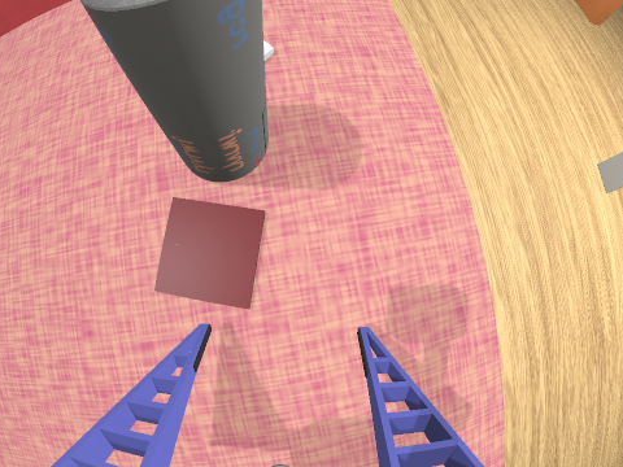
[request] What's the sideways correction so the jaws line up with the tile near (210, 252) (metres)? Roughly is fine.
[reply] 0.04 metres to the left
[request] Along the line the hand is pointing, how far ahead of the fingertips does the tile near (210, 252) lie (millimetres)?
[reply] 33 millimetres
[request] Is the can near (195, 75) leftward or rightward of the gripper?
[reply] Left
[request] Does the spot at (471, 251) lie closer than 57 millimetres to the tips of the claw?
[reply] No
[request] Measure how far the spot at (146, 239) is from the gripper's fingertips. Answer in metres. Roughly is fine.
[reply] 0.09 metres
